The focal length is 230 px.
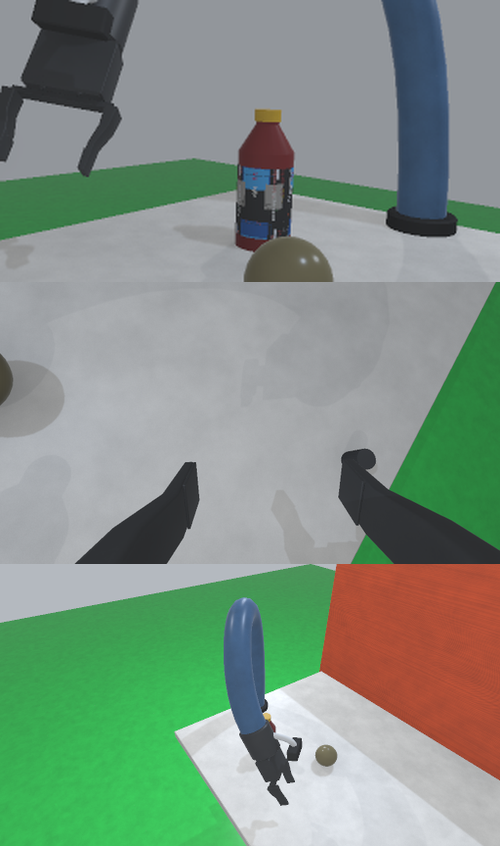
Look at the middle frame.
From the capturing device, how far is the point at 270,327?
24.9 cm

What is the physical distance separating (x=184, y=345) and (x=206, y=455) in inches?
4.39

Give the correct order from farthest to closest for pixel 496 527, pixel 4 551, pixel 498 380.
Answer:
pixel 498 380 → pixel 496 527 → pixel 4 551

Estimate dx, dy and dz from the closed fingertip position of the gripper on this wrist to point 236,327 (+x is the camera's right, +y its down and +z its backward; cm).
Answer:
(-2.4, -12.8, -13.0)

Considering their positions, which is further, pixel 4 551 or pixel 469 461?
pixel 469 461

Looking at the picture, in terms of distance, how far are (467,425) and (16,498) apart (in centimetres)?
171.5

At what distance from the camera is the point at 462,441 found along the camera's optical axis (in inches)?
47.51

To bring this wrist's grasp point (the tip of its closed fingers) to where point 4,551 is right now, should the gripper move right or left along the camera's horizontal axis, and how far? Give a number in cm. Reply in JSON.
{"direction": "left", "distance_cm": 19.4}

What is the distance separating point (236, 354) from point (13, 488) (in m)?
0.220

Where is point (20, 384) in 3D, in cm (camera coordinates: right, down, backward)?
(-19.9, -3.3, -20.0)

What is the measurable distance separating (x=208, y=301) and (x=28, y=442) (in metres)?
0.209

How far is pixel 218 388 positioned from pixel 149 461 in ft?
0.298

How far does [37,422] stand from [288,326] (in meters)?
0.253

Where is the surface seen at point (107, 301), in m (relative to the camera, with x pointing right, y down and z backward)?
(-0.142, -0.121, -0.228)

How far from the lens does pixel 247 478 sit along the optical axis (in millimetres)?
210

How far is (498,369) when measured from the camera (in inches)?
53.24

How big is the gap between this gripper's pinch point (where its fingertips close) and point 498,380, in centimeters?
190.1

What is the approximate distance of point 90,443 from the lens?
0.197m

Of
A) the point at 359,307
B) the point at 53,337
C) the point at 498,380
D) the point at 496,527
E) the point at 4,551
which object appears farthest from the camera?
the point at 498,380

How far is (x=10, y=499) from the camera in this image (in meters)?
0.180

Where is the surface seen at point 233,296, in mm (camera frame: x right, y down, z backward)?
(-18, -138, -250)

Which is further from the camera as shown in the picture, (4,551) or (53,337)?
(53,337)

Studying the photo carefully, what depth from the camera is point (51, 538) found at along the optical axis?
17.9 centimetres

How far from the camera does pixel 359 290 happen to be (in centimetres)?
27.8

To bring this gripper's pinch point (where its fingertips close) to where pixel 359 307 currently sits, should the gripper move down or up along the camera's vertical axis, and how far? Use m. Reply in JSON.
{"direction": "up", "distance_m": 0.165}

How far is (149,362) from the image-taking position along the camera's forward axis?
0.724 feet

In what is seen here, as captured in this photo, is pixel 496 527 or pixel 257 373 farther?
pixel 496 527
